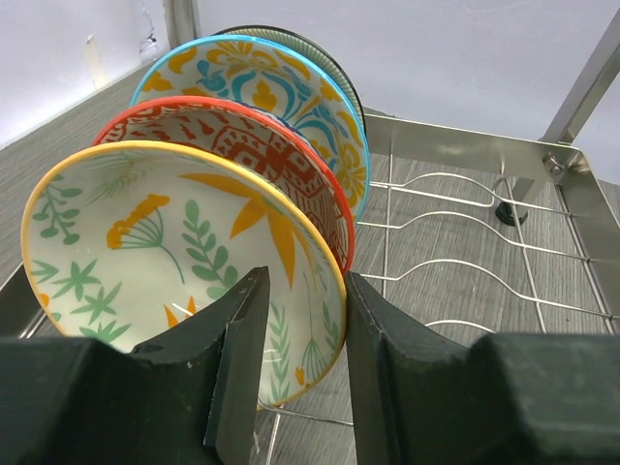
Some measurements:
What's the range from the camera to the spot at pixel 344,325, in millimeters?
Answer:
130 mm
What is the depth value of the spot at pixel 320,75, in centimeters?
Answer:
15.6 cm
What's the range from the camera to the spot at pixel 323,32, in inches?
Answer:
17.4 in
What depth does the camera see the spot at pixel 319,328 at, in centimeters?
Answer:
14.9 cm
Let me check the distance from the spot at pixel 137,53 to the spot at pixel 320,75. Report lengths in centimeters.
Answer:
39.5 cm
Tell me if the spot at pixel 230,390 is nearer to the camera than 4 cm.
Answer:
no
